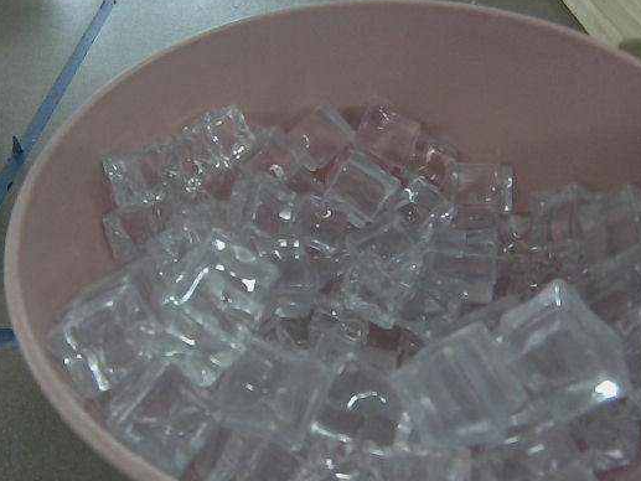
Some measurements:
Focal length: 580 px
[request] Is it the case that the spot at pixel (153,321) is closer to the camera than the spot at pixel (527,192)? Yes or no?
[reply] yes
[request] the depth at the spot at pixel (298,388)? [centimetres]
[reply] That's 14.6cm.
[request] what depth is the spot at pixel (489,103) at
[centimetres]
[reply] 22.8cm.
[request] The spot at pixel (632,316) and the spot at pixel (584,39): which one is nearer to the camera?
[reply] Pretty sure it's the spot at pixel (632,316).
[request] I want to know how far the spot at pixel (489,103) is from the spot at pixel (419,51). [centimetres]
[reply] That's roughly 3.4cm.
